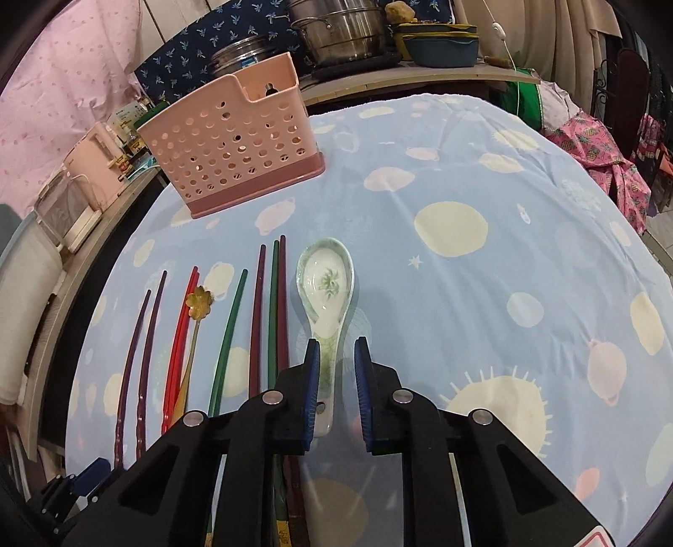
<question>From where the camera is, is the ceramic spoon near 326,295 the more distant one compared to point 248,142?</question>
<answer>No</answer>
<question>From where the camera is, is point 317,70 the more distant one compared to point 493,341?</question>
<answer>Yes</answer>
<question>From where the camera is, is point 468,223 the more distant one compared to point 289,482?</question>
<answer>Yes</answer>
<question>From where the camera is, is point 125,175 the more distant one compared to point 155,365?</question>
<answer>Yes</answer>
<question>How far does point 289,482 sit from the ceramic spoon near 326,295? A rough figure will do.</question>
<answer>4 inches</answer>
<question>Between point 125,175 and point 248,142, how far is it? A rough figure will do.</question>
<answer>36 inches</answer>
